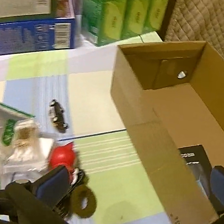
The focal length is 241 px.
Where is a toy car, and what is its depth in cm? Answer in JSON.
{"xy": [57, 115], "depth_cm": 42.9}
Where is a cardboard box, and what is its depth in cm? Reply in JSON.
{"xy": [147, 138], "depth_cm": 37.9}
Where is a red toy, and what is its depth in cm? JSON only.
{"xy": [63, 156], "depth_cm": 36.0}
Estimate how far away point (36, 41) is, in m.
0.538
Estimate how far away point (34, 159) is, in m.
0.337
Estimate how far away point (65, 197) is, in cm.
33.3
